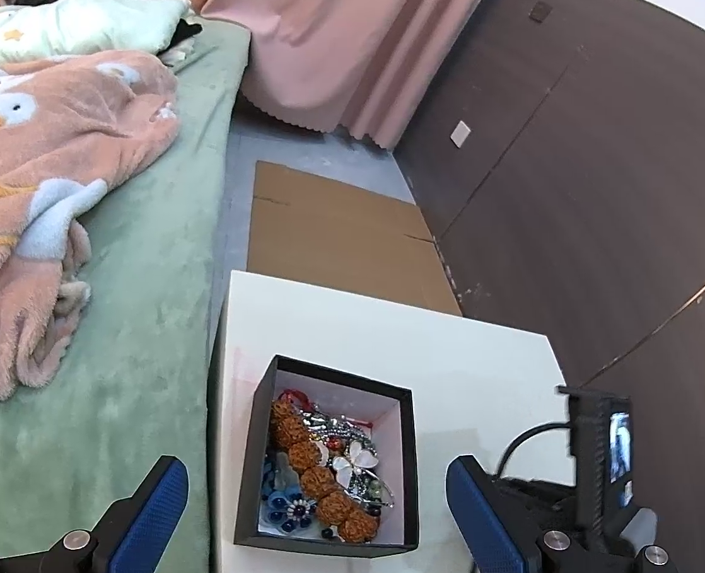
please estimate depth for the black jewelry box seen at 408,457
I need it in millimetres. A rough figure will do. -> Roughly 234 mm
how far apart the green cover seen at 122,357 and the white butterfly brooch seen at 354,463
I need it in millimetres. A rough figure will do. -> Roughly 183 mm
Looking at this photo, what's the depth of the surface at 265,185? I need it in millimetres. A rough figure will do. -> Roughly 1204 mm
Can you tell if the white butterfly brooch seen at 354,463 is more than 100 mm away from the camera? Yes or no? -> Yes
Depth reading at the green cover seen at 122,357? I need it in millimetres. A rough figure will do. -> Roughly 241 mm
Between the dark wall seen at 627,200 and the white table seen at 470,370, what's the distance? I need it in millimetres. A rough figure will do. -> Roughly 658 mm
